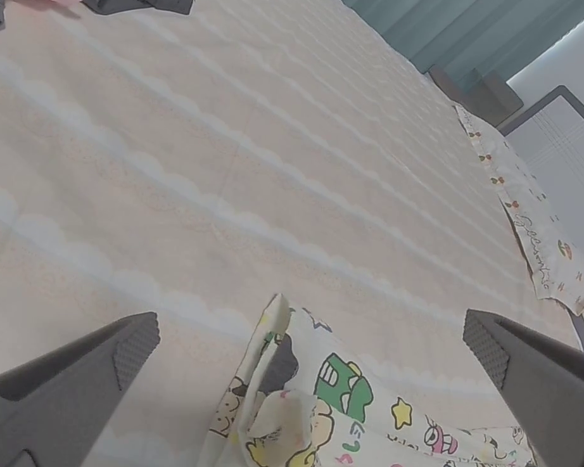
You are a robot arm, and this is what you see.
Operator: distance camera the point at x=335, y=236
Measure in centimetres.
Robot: 30.0
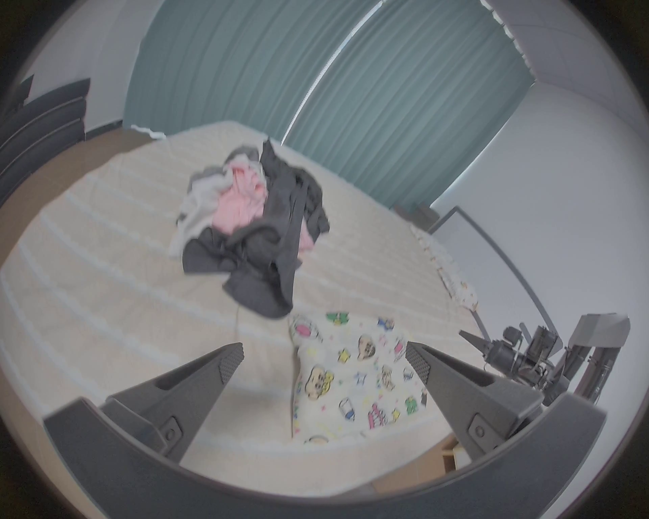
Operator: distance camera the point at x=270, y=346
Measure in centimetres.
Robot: 24.8
